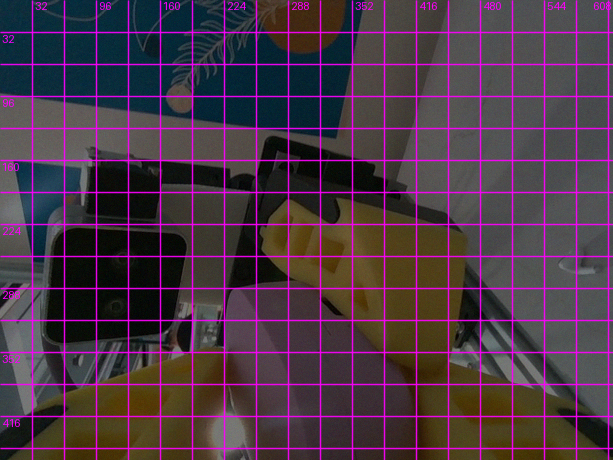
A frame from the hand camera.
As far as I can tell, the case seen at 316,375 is 67 millimeters from the camera.
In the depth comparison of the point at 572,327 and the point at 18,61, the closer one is the point at 572,327.
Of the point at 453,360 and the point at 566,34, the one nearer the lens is the point at 566,34.
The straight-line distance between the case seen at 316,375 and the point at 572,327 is 371 millimeters.
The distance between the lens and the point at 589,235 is 331 millimeters.
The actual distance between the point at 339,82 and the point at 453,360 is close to 515 millimeters.
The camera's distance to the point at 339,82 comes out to 707 millimeters.
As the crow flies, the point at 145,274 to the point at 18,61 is 739 millimeters.
